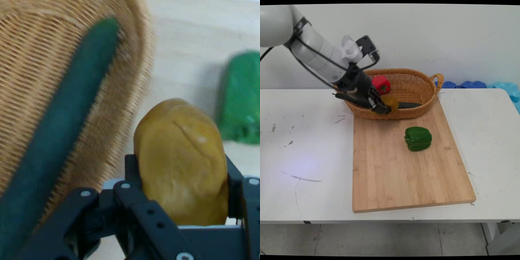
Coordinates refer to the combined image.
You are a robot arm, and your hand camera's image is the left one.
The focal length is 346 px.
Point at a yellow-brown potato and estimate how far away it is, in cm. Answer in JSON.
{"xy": [181, 162], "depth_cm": 15.9}
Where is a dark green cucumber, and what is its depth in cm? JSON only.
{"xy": [55, 150], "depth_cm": 30.3}
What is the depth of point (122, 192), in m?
0.141
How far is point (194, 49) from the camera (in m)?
0.368
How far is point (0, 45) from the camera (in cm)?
38.0
